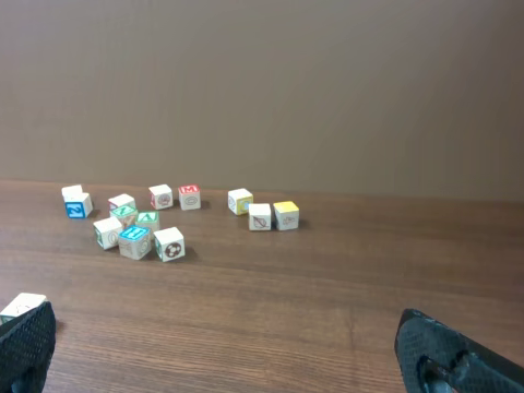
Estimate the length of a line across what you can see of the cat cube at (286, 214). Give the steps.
Physical size ~ 3.8 cm
Edge pixels: (285, 202), (288, 228)
Size in pixels = sqrt((288 - 285)**2 + (228 - 202)**2) = 26 px
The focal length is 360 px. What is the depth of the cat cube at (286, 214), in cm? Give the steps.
Depth = focal length * physical size / size in pixels = 360 * 3.8 / 26 = 52.6 cm
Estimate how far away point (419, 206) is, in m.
0.569
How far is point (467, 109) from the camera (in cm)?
53.5
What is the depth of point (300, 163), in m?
0.610
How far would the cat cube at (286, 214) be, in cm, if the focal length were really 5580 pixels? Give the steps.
Depth = focal length * physical size / size in pixels = 5580 * 3.8 / 26 = 815.5 cm
